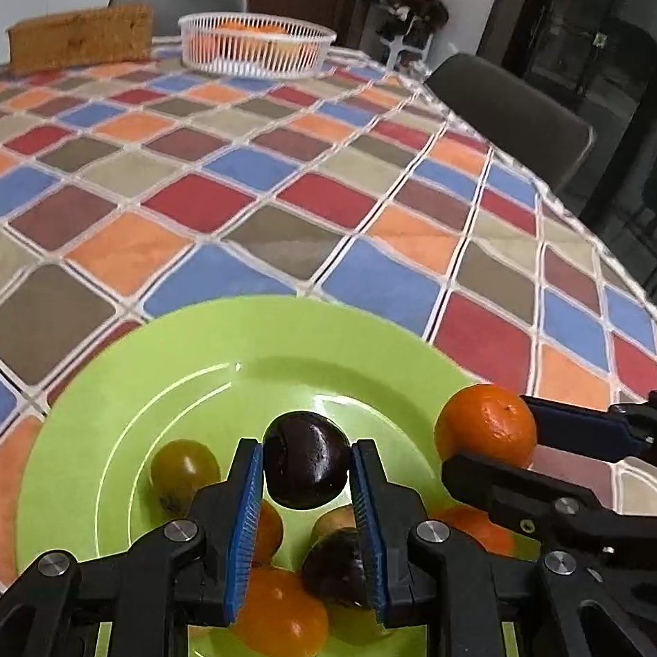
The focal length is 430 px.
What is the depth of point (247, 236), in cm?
28.2
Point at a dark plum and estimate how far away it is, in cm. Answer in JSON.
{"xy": [308, 459], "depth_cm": 10.9}
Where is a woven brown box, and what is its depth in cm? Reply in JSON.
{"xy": [79, 37], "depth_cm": 48.8}
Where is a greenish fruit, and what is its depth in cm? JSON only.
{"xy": [184, 470], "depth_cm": 14.3}
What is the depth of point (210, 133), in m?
0.39
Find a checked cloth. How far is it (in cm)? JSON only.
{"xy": [207, 199], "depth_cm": 30.5}
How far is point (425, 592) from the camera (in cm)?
6.4
